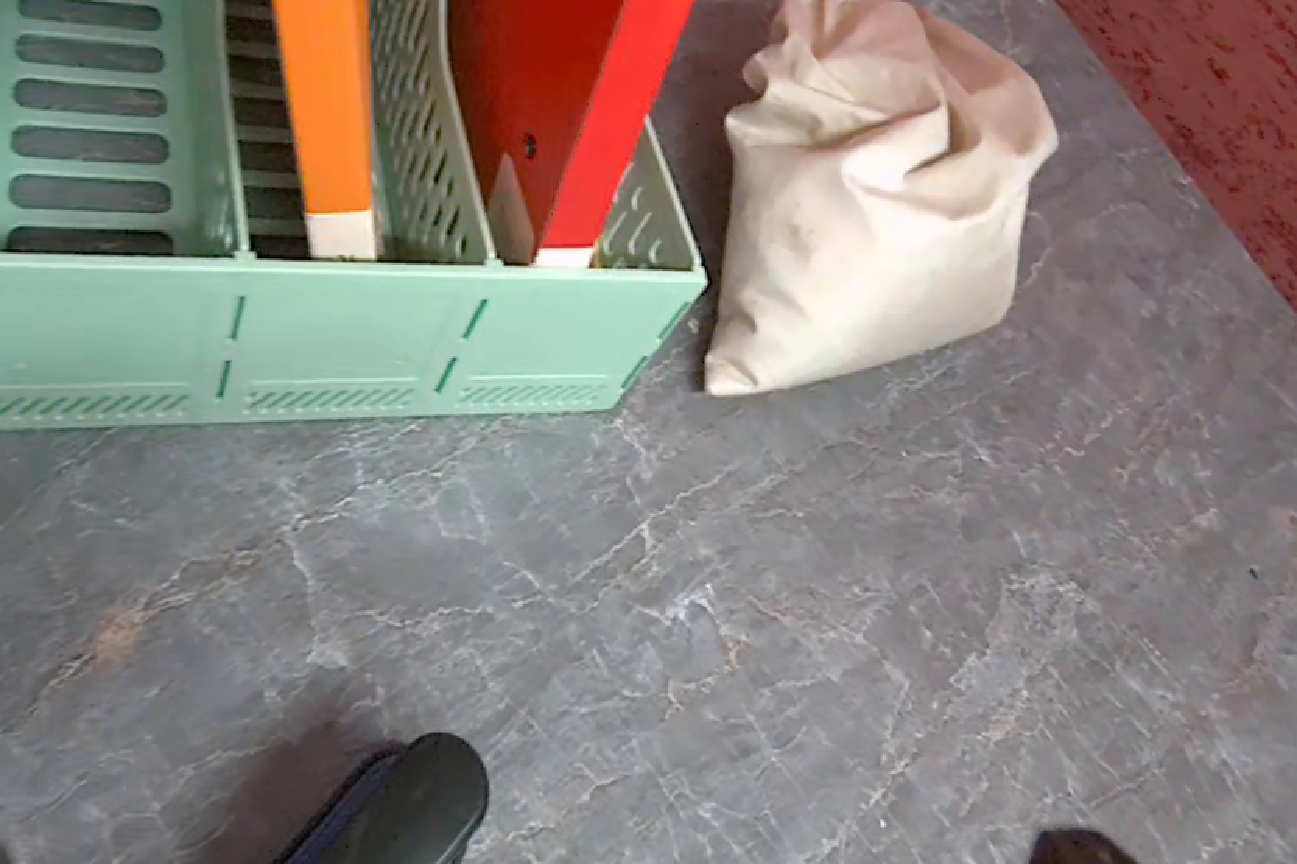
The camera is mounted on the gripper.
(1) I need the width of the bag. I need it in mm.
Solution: 118
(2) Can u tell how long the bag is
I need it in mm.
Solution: 166
